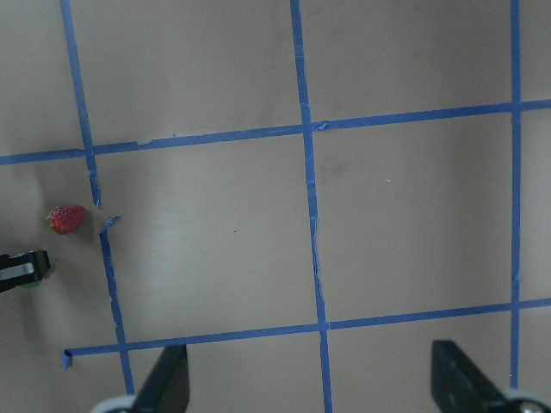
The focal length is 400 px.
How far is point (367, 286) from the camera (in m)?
0.479
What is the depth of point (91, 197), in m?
0.453
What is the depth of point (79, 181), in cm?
45.0
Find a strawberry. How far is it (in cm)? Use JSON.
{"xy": [65, 218], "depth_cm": 43.2}
